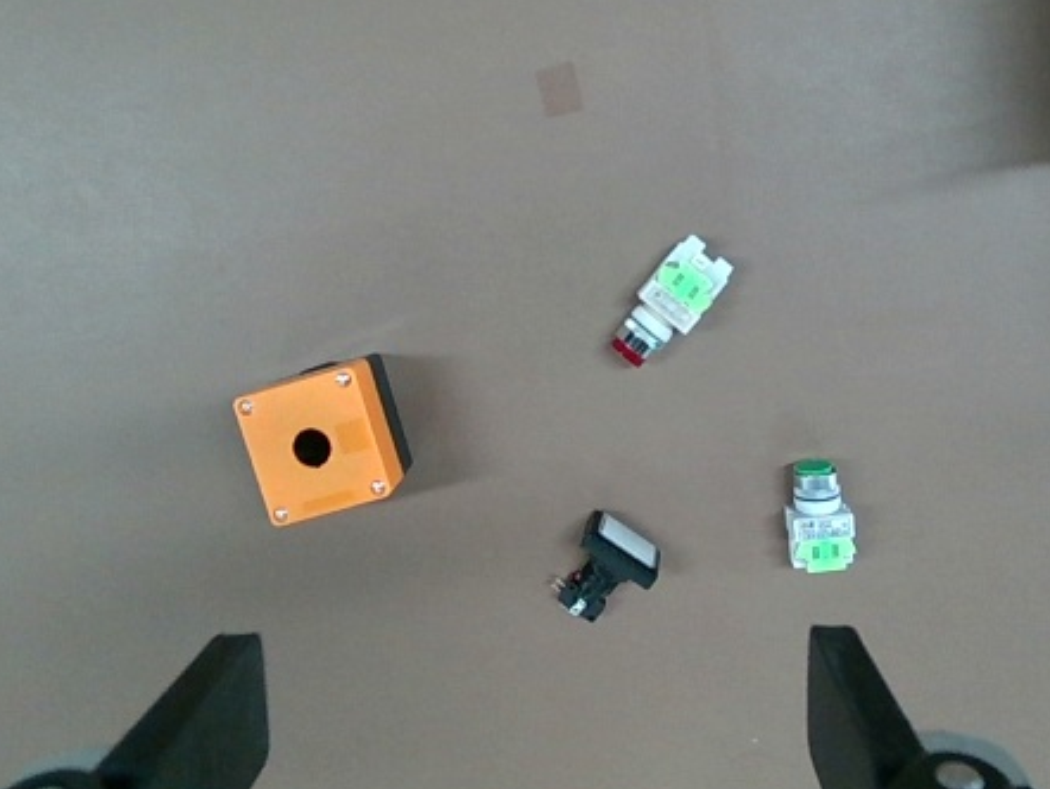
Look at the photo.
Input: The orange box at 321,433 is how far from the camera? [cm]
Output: 52.0 centimetres
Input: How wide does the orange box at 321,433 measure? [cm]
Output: 8.4 centimetres
